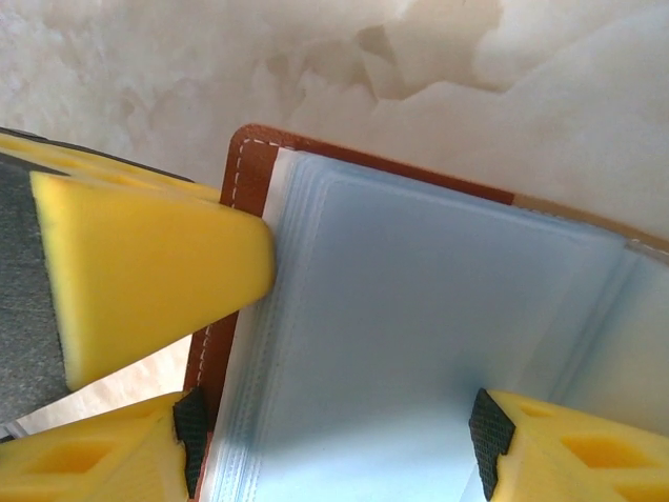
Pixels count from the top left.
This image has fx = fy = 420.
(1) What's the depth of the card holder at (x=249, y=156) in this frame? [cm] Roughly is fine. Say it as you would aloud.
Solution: eight centimetres
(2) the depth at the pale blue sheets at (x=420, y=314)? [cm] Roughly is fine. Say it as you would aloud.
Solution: eight centimetres
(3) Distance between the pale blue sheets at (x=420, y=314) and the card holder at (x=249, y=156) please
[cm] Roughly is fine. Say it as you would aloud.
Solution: five centimetres
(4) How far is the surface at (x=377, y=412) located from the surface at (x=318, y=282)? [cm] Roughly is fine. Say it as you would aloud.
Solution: three centimetres
